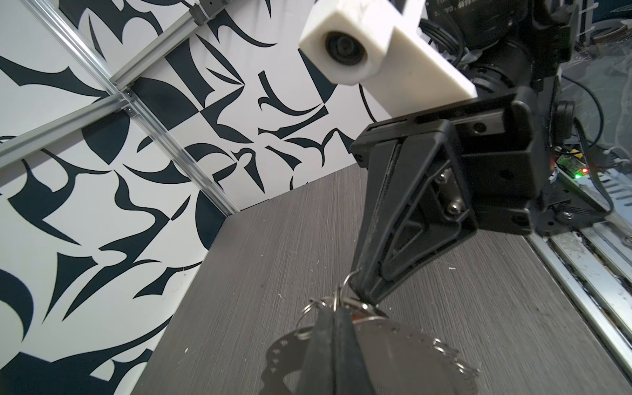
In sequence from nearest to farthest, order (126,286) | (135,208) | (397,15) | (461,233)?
1. (397,15)
2. (461,233)
3. (126,286)
4. (135,208)

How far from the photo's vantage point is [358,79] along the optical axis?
109 mm

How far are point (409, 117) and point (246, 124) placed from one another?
0.641 metres

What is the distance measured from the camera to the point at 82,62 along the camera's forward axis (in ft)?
2.014

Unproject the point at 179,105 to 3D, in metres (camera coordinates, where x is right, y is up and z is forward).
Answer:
(-0.386, 0.248, 0.689)

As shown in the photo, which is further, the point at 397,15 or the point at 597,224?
the point at 597,224

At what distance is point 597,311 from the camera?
217 millimetres

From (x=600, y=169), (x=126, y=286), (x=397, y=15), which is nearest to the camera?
(x=397, y=15)

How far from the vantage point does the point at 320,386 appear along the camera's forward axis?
0.062m

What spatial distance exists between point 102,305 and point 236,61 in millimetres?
587

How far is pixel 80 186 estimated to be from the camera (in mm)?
541

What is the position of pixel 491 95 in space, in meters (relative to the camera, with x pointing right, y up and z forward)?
(0.083, 0.045, 0.105)

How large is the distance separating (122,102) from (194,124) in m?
0.173

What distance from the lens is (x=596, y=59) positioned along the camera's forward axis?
1.440ft

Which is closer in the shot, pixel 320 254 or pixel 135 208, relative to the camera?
pixel 320 254

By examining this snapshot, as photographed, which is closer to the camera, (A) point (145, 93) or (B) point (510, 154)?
(B) point (510, 154)

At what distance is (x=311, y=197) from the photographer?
25.34 inches

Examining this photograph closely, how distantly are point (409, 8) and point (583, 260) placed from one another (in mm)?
332

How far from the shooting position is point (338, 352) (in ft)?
0.245

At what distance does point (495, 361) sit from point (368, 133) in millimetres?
257

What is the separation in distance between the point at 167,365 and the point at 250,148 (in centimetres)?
53.0

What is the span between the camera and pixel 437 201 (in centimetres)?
12.5

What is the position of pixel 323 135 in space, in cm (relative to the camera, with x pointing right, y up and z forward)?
(2.5, 17.6, 70.1)
